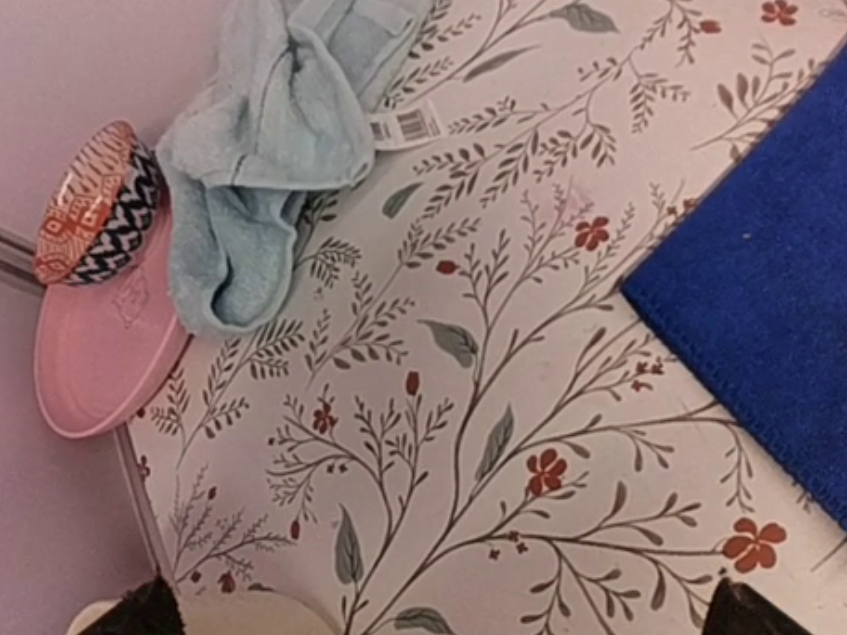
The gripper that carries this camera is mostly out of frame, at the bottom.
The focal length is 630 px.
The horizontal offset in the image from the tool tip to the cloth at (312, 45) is 6.9 cm to the left.
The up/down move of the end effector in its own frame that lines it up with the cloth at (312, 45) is 7.8 cm up.
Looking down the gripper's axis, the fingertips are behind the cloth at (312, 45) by 27.4 cm.
